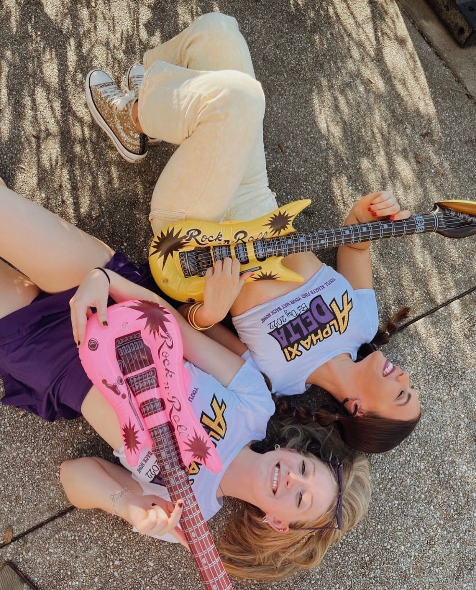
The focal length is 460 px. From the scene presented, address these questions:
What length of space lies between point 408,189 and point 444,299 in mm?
676

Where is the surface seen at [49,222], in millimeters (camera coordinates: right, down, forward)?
(-776, -299, 1890)

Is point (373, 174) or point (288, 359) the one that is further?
point (373, 174)

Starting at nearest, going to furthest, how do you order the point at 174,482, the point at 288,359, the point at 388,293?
the point at 174,482
the point at 288,359
the point at 388,293

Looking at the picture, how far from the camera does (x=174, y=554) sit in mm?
2299

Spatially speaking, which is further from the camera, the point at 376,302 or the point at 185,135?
the point at 376,302

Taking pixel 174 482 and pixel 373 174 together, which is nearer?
pixel 174 482

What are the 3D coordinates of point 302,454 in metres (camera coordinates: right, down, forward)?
(0.28, 0.69, 2.00)

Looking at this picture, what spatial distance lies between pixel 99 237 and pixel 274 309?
1.00m

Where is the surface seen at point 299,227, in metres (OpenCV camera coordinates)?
(0.35, -0.38, 2.59)

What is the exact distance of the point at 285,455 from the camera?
1937 mm

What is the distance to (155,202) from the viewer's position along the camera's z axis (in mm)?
2041

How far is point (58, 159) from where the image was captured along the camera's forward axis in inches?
92.7

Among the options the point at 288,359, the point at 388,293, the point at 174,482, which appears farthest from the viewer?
the point at 388,293

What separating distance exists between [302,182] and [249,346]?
103 cm

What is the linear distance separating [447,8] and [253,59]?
1.30 meters

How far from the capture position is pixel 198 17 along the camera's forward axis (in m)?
2.59

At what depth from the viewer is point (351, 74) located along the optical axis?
2.72m

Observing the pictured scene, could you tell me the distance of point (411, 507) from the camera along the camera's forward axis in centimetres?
245

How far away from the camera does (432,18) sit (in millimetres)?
2914

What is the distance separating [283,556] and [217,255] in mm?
1388

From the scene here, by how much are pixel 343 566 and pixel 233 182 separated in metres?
2.02

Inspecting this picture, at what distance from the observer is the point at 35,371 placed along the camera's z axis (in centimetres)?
189
